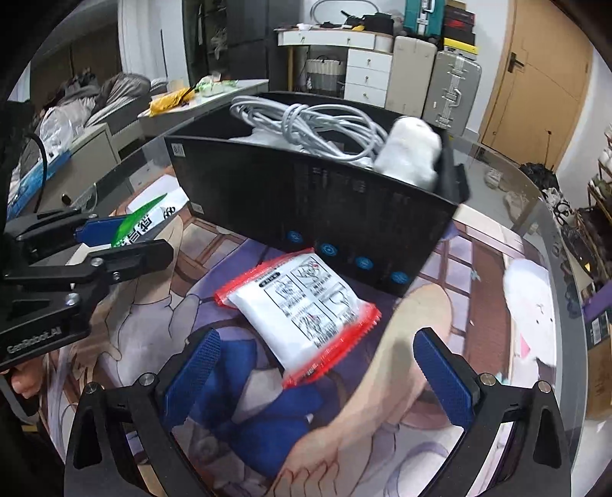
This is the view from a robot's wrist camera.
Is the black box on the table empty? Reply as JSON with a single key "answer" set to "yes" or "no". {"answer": "no"}
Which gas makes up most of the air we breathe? Nitrogen
Need the farther of the red-edged white packet at pixel (302, 310) and the spot at pixel (441, 134) from the camera. The spot at pixel (441, 134) is the more distant one.
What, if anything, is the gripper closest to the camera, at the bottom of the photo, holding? It isn't holding anything; its jaws are apart with nothing gripped between them.
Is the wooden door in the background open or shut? The wooden door is shut.
